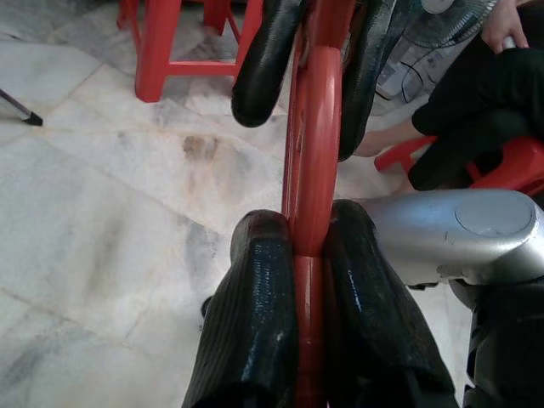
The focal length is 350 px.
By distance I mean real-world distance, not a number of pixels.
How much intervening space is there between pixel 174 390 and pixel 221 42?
3.554 ft

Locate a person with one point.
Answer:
[493,77]

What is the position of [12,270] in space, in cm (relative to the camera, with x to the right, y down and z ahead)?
(-52.5, 13.5, 68.9)

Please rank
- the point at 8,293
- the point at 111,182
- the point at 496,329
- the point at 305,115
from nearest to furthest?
the point at 305,115
the point at 496,329
the point at 8,293
the point at 111,182

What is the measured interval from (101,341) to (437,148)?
2.966ft

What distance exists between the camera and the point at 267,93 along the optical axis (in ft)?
0.34

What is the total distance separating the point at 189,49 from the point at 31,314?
880 mm

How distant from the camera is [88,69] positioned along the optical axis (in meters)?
0.96

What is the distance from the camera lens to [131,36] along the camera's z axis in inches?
41.83

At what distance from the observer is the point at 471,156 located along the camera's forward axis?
854 mm

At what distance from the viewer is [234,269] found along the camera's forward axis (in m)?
0.07

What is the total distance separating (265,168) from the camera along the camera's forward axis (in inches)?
41.22

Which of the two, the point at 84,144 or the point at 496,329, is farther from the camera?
the point at 84,144

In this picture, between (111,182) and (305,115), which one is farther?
(111,182)

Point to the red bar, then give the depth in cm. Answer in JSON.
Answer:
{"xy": [313, 152], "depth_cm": 7.6}

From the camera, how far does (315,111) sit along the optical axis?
77 mm

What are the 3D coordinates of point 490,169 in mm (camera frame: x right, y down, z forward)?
(636, -99, 1007)

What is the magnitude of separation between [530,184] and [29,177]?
126.0cm

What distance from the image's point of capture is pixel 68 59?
3.104 ft
